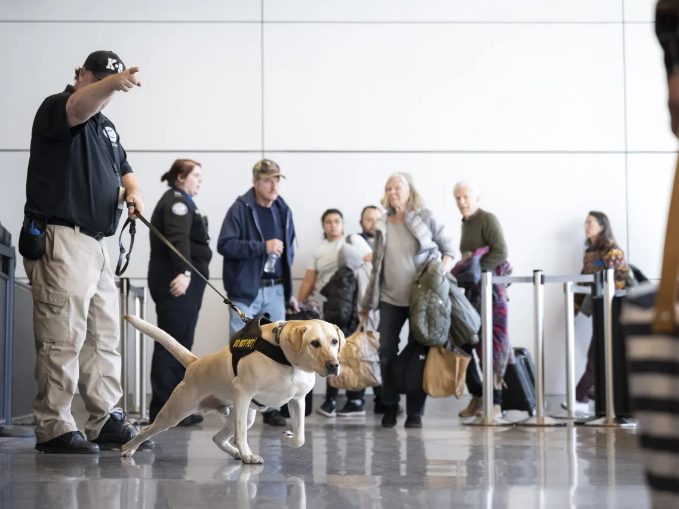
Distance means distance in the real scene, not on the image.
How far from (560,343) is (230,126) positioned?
13.2 feet

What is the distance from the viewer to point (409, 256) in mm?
5977

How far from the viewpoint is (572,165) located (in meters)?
8.81

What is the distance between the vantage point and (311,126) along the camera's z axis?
873cm

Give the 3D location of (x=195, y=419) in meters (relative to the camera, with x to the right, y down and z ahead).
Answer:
(-1.04, 1.20, 6.18)

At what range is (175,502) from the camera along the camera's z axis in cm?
261

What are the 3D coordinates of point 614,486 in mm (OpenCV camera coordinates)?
(964, 811, 2995)

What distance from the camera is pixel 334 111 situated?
877 cm

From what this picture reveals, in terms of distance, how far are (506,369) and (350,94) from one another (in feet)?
11.5

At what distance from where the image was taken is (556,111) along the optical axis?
8.88 m

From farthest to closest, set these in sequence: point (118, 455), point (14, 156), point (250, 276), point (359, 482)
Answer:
point (14, 156), point (250, 276), point (118, 455), point (359, 482)

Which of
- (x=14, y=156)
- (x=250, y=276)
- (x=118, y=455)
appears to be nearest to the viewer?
(x=118, y=455)

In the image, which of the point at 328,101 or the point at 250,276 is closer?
the point at 250,276

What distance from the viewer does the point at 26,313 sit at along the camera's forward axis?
20.7 ft

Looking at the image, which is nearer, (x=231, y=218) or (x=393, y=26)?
(x=231, y=218)

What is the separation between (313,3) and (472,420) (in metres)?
4.74

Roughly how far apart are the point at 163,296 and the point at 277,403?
2.47m

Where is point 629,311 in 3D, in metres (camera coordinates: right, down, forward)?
(0.55, 0.11, 1.62)

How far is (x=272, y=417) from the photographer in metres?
5.98

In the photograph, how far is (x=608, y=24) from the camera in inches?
350

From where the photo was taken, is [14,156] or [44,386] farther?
[14,156]

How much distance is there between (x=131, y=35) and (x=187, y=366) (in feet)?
19.4

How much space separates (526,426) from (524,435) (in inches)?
33.0
